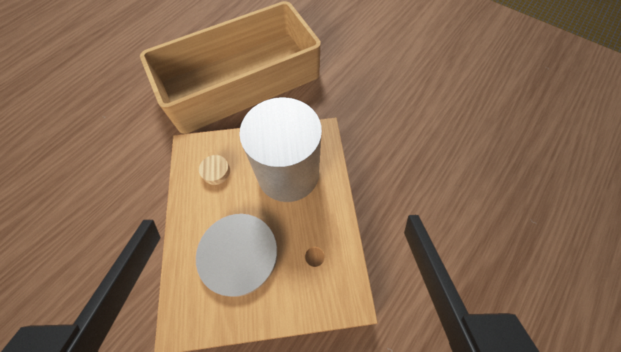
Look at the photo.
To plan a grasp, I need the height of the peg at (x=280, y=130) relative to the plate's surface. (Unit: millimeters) 59 mm
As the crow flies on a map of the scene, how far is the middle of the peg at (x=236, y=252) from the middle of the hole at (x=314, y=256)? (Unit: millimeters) 53 mm
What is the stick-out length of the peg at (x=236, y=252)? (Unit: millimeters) 7 mm
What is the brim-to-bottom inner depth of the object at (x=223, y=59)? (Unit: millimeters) 35 mm
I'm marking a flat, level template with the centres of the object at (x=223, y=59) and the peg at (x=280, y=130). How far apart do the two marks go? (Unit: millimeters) 125 mm
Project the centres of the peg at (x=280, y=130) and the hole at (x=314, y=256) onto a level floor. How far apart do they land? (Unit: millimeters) 68 mm
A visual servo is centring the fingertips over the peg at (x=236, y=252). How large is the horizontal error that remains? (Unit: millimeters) 39 mm
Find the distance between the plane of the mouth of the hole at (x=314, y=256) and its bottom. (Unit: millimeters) 4 mm
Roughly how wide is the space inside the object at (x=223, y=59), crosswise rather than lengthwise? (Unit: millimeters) 64 mm
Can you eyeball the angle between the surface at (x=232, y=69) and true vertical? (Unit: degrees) 90 degrees
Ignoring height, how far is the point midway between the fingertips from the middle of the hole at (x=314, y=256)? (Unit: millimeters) 14 mm
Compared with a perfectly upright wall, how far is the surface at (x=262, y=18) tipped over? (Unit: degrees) 0 degrees
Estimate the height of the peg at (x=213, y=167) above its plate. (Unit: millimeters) 7 mm
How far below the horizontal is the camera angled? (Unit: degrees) 65 degrees
